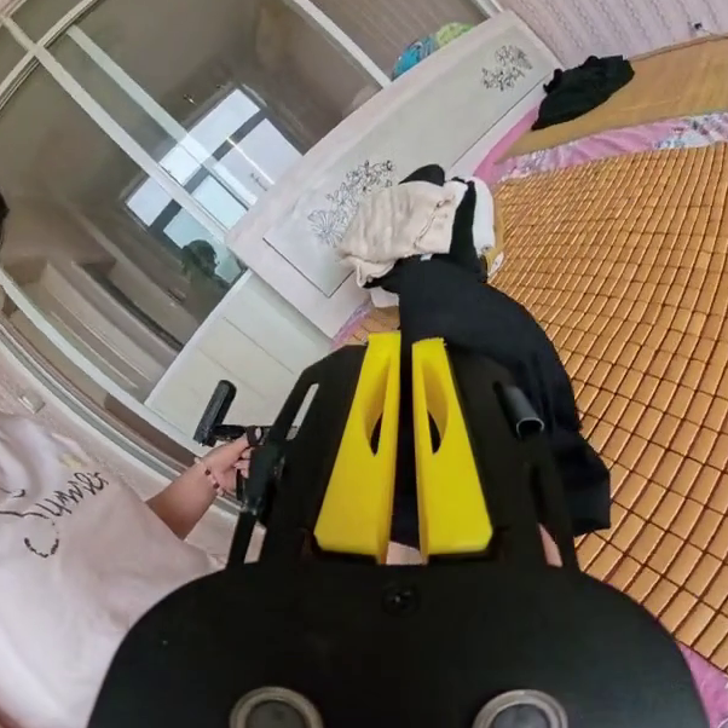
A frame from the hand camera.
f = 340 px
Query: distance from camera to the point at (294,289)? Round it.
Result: Looks like 128 cm.
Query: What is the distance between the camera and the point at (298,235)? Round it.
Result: Maybe 121 cm.
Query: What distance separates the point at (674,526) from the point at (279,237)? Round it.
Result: roughly 131 cm
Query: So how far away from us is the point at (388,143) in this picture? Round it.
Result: Close to 119 cm.
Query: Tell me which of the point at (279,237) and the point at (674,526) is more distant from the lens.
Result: The farther one is the point at (279,237).
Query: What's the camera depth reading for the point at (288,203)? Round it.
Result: Its depth is about 116 cm.
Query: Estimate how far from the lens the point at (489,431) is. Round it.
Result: Depth: 8 cm.
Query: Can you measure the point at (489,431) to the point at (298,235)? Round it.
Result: I'd say 127 cm.
